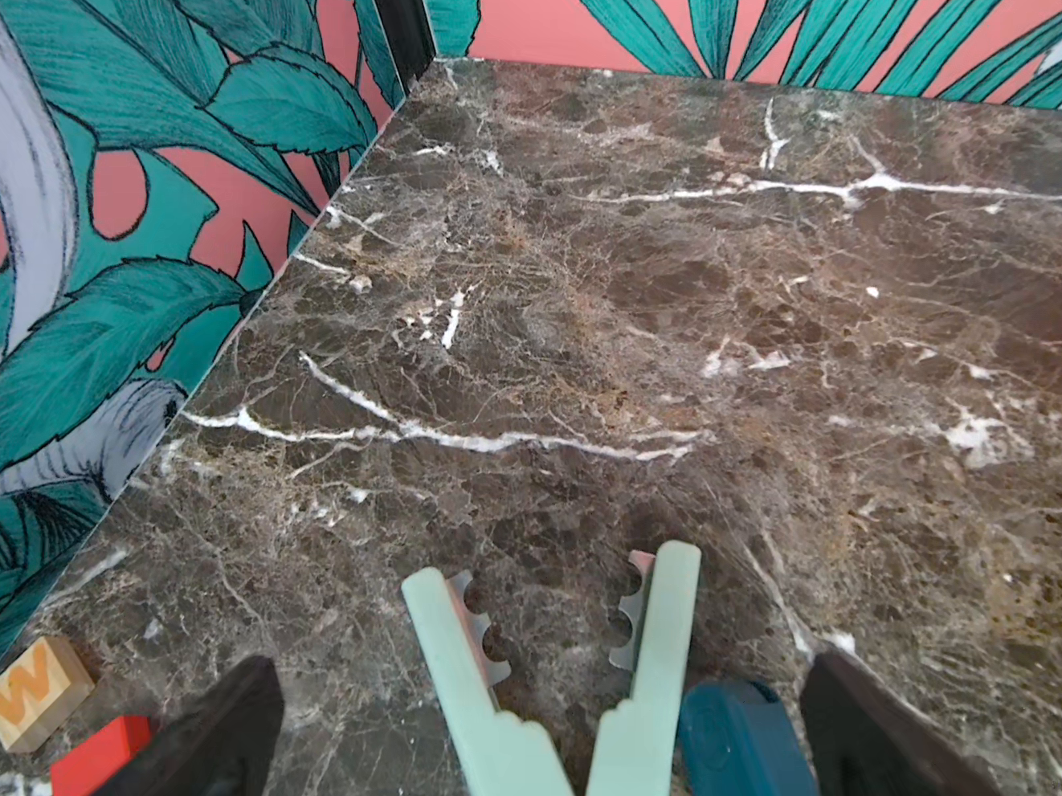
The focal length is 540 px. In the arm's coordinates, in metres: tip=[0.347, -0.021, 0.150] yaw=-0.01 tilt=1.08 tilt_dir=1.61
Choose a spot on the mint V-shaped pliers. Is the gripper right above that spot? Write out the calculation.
Mint V-shaped pliers: pixel (531, 751)
Spot straight below the gripper: (570, 732)
Error right in the image ≈ -0.013 m
Error up in the image ≈ -0.006 m
Image right, in the arm's axes = (cos(yaw), sin(yaw)) = (cos(-0.01), sin(-0.01)) = (1.000, -0.010)
Image up, in the arm's axes = (-sin(yaw), cos(yaw)) = (0.010, 1.000)
Move = error right × image right + error up × image up = -0.013 × (1.000, -0.010) + (-0.006) × (0.010, 1.000) = (-0.013, -0.006) m
Target = tip + move = (0.347, -0.021) + (-0.013, -0.006) = (0.334, -0.027) m
Distance to move = √((-0.013)² + (-0.006)²) = 0.014 m
Lined up (within 0.02 m)? 0.014 < 0.02, so yes
